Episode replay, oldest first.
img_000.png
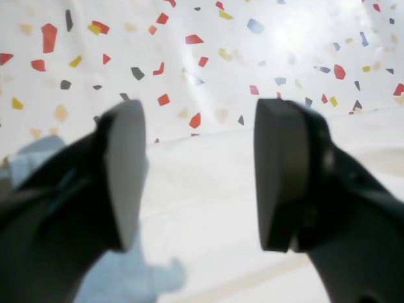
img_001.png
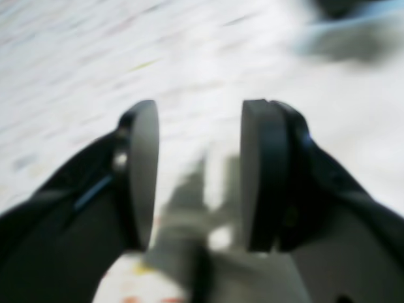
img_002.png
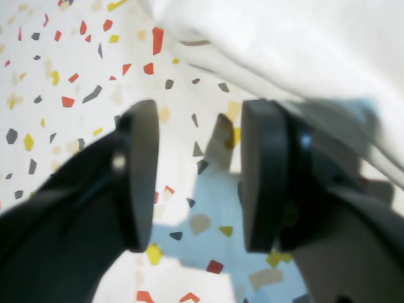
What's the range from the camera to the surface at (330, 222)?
8 cm
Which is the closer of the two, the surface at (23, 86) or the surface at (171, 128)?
The surface at (171, 128)
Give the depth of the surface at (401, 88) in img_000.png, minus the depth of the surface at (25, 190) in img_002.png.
4 cm
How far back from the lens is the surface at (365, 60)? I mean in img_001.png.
25 cm
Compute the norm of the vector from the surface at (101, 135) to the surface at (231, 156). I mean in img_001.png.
13 cm
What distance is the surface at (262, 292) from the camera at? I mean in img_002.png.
18 cm
